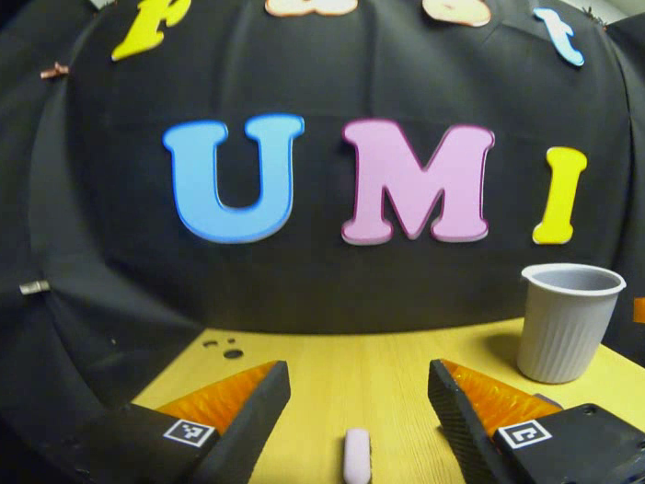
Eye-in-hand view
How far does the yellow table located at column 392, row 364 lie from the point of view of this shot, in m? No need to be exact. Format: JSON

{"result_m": 0.65}

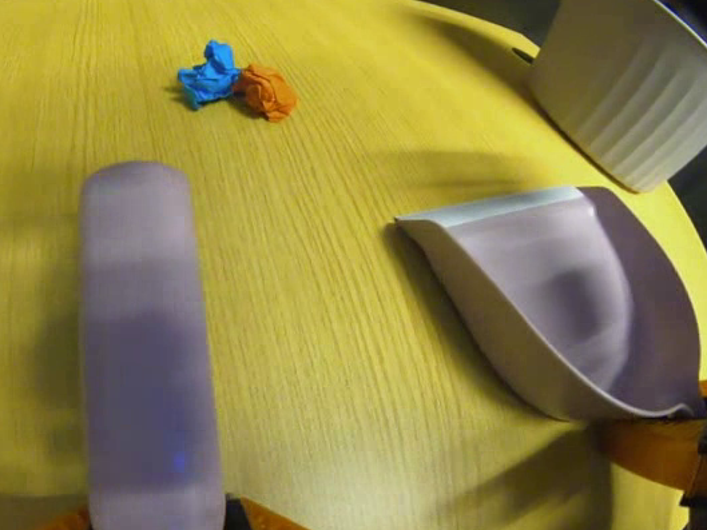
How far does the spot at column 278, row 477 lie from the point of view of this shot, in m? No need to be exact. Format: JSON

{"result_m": 0.14}

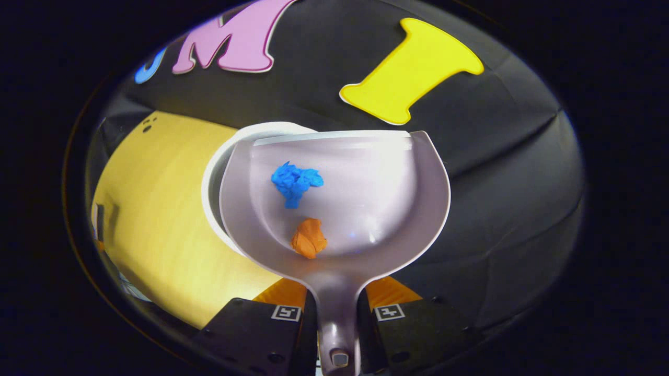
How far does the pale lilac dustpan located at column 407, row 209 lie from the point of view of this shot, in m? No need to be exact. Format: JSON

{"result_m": 0.14}

